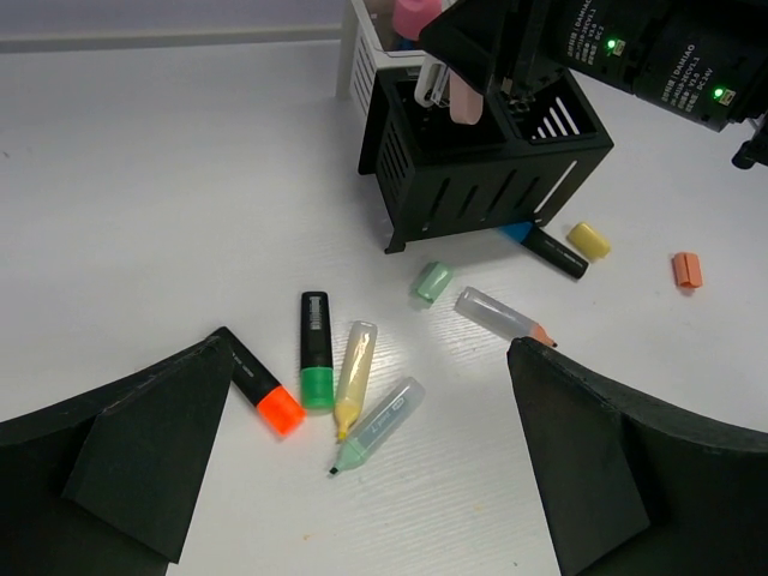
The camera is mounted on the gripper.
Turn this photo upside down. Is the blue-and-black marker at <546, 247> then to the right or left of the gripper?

left

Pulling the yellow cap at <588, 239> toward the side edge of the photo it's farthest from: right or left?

left

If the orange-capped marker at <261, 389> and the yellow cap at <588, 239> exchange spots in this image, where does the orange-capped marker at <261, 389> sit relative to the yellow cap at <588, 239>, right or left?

right

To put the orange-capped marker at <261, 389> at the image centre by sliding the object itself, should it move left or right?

right

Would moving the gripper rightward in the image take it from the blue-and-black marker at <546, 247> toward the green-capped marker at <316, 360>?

no

